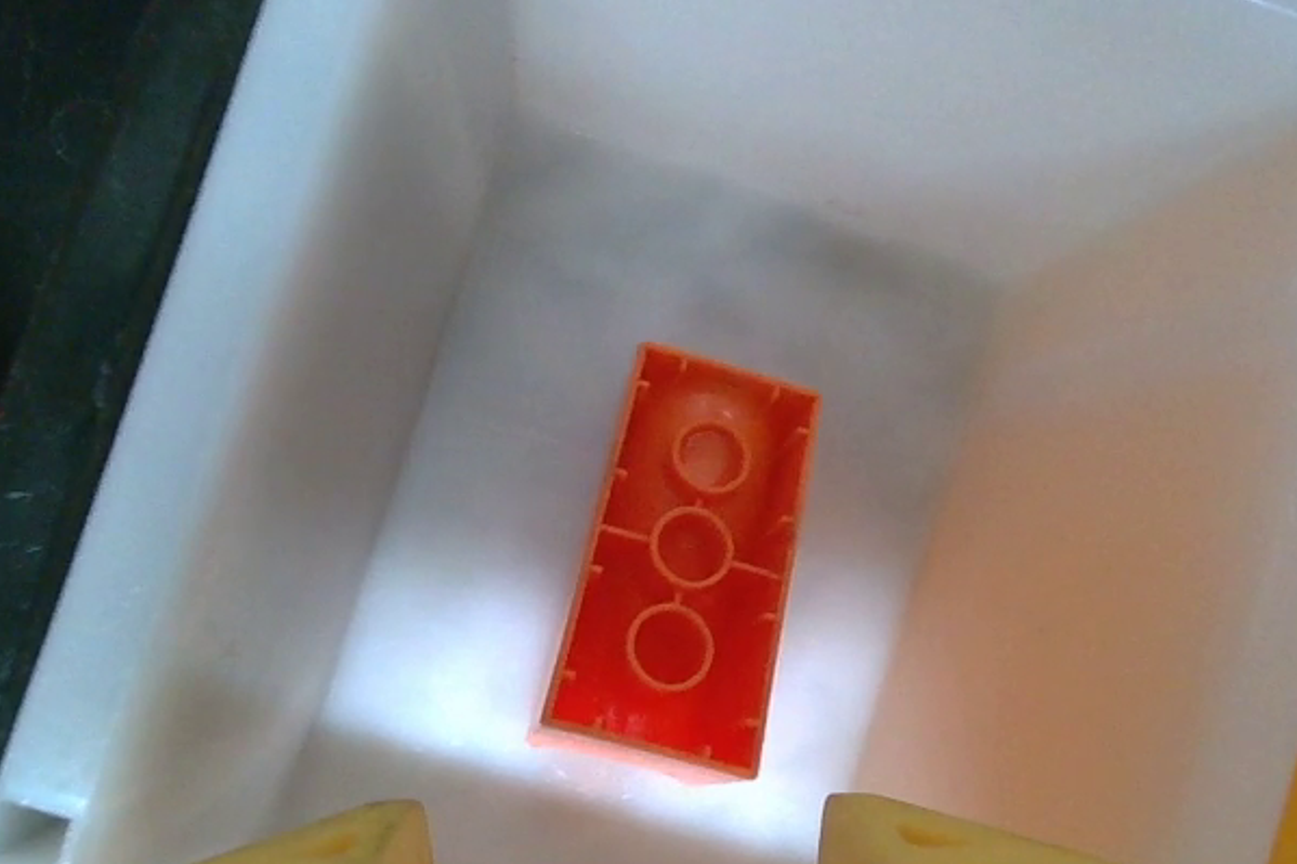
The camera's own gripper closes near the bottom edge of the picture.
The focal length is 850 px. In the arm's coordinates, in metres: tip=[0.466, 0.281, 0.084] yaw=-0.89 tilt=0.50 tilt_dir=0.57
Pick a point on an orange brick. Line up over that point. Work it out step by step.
Orange brick: pixel (674, 566)
Going straight down, the gripper lands at: (613, 775)
Offset right in the image ≈ 0.010 m
Offset up in the image ≈ 0.029 m
Image right, in the arm's axes = (cos(yaw), sin(yaw)) = (cos(-0.89), sin(-0.89)) = (0.629, -0.777)
Image up, in the arm's axes = (-sin(yaw), cos(yaw)) = (0.777, 0.629)
Move = offset right × image right + offset up × image up = 0.010 × (0.629, -0.777) + 0.029 × (0.777, 0.629) = (0.029, 0.010) m
New position = tip + move = (0.466, 0.281) + (0.029, 0.010) = (0.495, 0.291) m
Distance to move = √(0.029² + 0.010²) = 0.031 m
Lined up to begin with (within 0.02 m)? 0.031 ≥ 0.02, so no
